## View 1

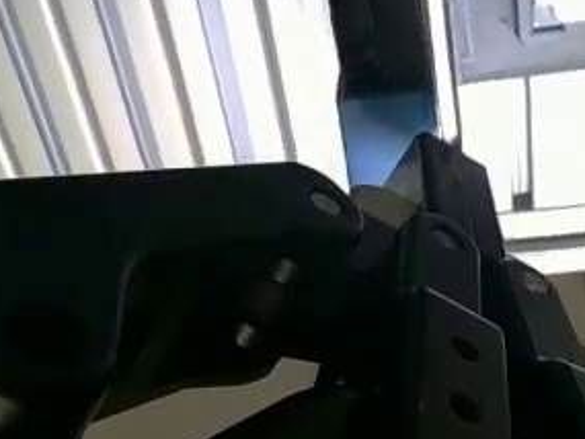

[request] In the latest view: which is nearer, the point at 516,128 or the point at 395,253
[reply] the point at 395,253
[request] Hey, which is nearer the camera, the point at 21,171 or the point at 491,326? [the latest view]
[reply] the point at 491,326
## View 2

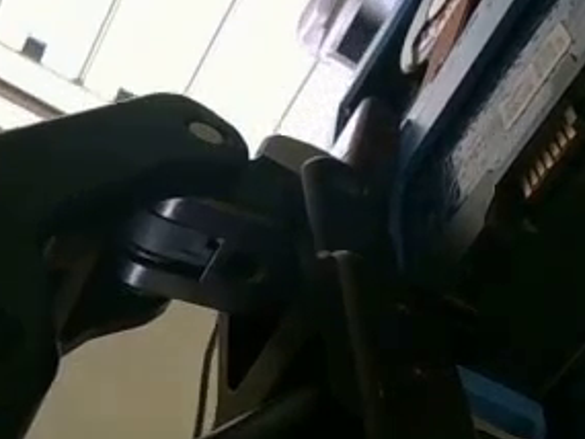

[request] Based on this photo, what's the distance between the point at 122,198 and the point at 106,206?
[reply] ~3mm
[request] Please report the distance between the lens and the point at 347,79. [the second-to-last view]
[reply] ~168mm
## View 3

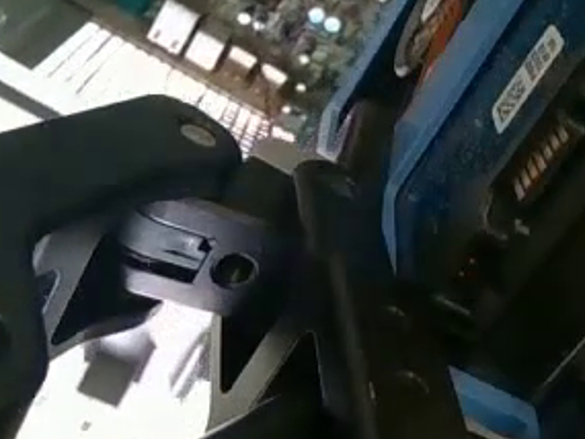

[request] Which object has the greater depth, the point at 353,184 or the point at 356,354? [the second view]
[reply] the point at 353,184
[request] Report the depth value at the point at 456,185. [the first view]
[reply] ~140mm
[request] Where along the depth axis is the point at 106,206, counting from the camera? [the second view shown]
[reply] ~95mm
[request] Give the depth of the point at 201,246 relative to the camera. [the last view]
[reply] ~109mm
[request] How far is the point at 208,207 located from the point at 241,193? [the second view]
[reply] ~9mm
